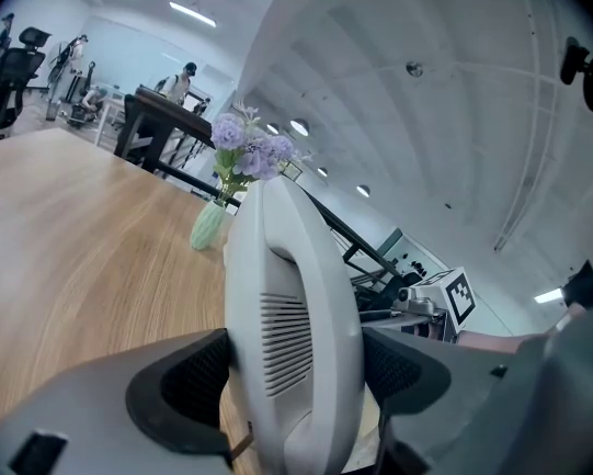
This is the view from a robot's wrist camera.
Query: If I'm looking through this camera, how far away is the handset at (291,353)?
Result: 9cm
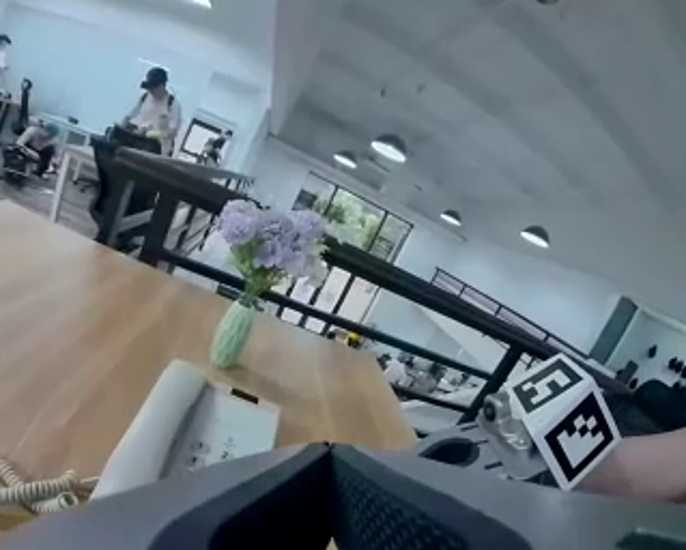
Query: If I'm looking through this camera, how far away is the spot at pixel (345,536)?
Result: 9cm
